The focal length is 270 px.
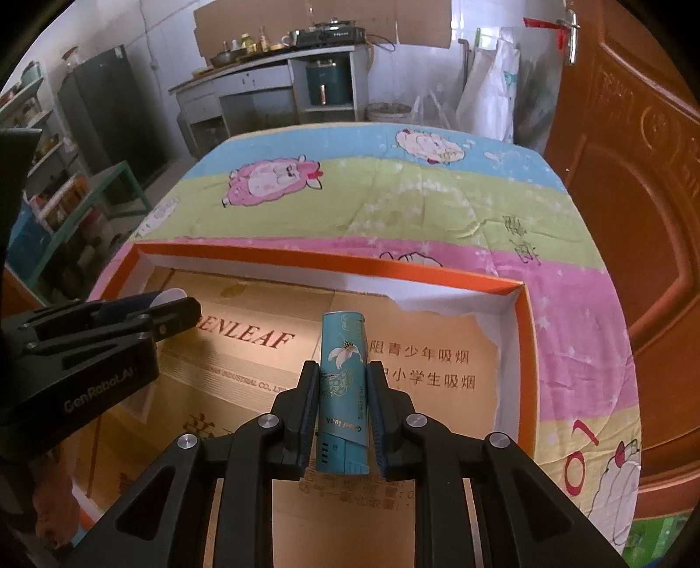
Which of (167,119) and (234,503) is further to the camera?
(167,119)

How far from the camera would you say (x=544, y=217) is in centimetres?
20.7

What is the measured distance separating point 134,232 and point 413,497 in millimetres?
385

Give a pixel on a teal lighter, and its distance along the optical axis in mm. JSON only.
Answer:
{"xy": [343, 388], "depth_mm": 113}

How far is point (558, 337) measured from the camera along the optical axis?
14.0 cm

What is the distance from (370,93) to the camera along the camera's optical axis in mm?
1374

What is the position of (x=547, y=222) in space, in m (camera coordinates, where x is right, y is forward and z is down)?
(0.198, 0.203, -0.076)

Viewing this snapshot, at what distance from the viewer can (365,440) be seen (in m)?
0.100

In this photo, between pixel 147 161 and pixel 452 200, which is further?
pixel 147 161

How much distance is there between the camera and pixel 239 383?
0.456 ft

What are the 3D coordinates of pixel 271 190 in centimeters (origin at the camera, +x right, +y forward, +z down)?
(-7.7, 25.8, -11.4)

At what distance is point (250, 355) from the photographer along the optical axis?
0.149 meters

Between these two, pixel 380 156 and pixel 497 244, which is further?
pixel 380 156

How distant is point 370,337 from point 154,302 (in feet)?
0.471

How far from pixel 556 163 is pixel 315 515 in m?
0.905

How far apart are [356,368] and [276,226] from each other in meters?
0.151

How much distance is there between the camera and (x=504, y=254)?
184 millimetres

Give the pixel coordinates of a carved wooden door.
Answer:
[635, 183]

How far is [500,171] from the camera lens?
257 millimetres
